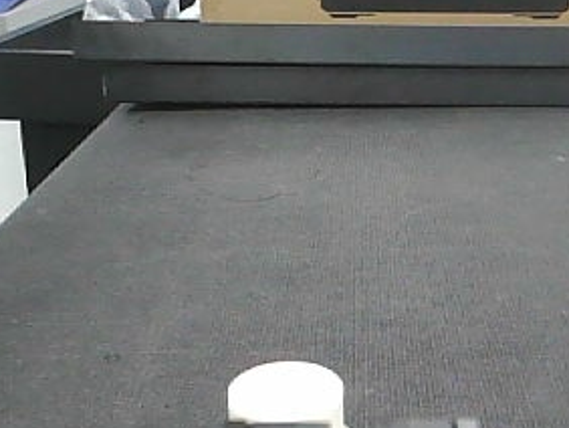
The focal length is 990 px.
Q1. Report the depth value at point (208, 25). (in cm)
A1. 91.6 cm

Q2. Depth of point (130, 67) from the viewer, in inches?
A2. 36.9 in

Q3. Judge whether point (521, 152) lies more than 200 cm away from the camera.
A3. no

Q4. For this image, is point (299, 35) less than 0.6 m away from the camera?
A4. no

